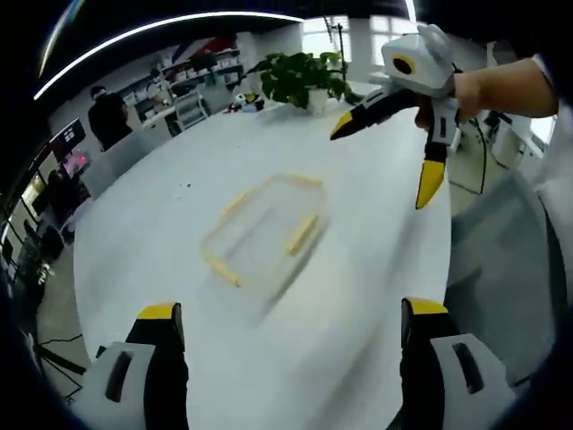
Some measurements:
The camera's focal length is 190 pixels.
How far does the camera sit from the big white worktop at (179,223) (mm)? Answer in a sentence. The estimated depth of the big white worktop at (179,223) from the camera is 359 mm.
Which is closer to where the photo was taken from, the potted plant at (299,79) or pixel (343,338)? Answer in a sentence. In this photo, of the potted plant at (299,79) and pixel (343,338), the one closer to the camera is pixel (343,338).
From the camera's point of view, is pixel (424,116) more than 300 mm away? no
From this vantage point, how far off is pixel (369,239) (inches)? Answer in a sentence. The distance between the lens and pixel (369,239) is 11.0 in.
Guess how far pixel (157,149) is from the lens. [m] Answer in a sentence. From the viewpoint of this photo, pixel (157,149) is 0.775 m away.
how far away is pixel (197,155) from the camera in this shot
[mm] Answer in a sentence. Pixel (197,155) sits 583 mm from the camera.
